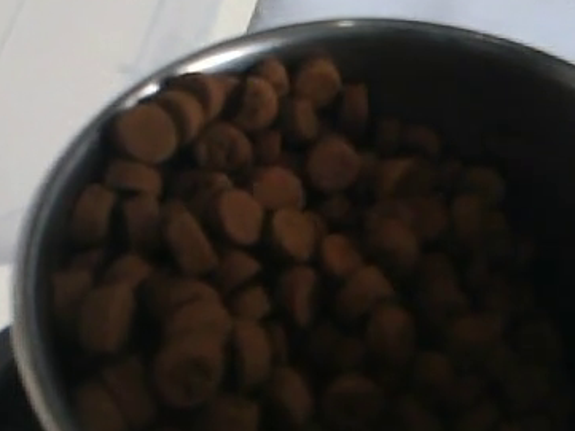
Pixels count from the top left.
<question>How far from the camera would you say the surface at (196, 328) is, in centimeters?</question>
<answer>9.5 cm</answer>
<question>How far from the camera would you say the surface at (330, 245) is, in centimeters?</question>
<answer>10.8 cm</answer>
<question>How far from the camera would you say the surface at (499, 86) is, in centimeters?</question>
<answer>11.8 cm</answer>
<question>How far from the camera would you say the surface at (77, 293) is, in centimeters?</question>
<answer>9.7 cm</answer>
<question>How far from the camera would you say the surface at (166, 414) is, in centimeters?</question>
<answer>9.4 cm</answer>
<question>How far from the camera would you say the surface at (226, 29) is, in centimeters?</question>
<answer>48.7 cm</answer>
